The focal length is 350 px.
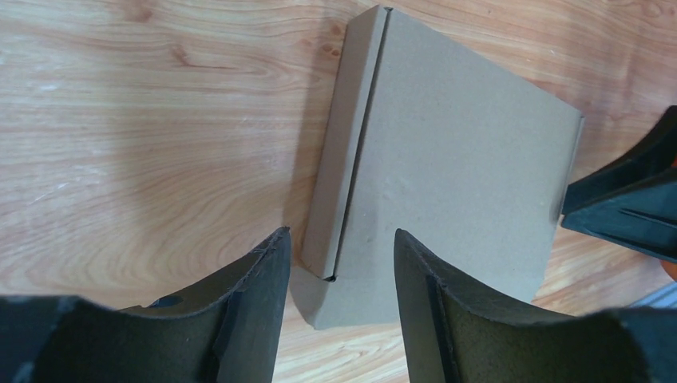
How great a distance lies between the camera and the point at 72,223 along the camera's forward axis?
0.137 m

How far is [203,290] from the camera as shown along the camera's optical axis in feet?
0.267

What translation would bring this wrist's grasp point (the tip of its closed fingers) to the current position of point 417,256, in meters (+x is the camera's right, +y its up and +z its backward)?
(0.024, -0.002, 0.040)

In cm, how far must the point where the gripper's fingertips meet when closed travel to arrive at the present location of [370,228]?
2.9

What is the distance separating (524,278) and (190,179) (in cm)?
23.8

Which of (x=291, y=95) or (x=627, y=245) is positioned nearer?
(x=291, y=95)

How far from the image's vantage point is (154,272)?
156mm

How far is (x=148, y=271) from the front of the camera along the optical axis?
0.507 feet

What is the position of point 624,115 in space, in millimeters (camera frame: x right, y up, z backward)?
(301, 86, -366)

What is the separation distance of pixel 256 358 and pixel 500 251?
0.194 metres

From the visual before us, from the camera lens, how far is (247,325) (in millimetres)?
81

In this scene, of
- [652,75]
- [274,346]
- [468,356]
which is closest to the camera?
[468,356]

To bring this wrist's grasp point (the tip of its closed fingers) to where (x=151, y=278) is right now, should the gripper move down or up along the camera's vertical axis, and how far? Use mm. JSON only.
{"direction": "down", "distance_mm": 21}

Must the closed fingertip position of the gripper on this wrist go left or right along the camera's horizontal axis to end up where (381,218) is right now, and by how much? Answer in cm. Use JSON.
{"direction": "right", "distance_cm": 2.0}

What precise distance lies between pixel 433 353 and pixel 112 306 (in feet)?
0.461

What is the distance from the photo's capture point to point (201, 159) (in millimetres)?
157

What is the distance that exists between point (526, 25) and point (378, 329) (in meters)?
0.248

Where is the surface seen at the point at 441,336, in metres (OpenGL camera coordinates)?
(0.022, -0.031, -0.076)

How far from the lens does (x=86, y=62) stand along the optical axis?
0.130 meters

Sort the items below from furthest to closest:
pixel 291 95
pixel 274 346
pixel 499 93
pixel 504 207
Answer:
pixel 504 207 > pixel 499 93 > pixel 291 95 > pixel 274 346

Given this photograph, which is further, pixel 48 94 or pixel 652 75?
pixel 652 75

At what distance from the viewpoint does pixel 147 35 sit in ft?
0.453

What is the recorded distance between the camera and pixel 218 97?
0.156 m

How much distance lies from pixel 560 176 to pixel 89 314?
0.969ft

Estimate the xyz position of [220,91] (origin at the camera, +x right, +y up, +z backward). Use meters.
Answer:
(-0.056, 0.047, -0.156)

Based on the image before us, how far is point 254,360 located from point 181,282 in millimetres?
92

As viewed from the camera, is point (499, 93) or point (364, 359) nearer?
point (499, 93)
